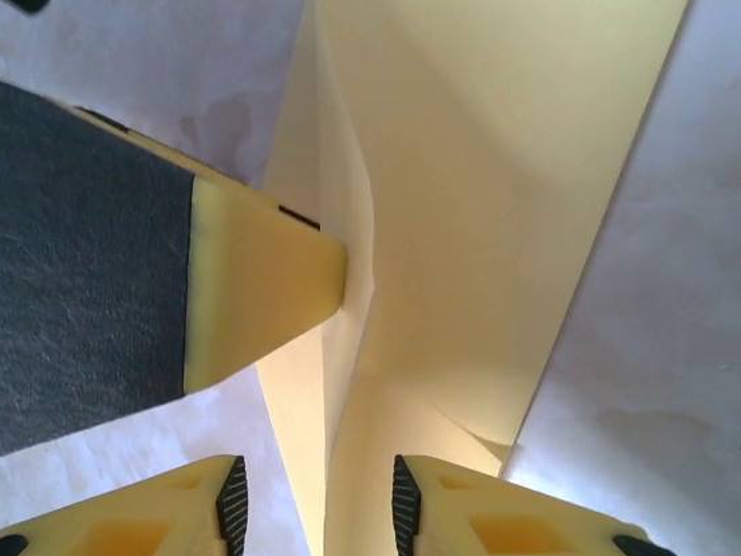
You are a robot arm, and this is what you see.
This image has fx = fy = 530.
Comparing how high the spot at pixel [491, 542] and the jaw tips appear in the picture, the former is lower.
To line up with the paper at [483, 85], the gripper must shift right.
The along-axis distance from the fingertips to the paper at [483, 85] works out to 57mm.
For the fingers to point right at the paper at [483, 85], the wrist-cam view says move up.
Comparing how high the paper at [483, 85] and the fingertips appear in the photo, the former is higher.
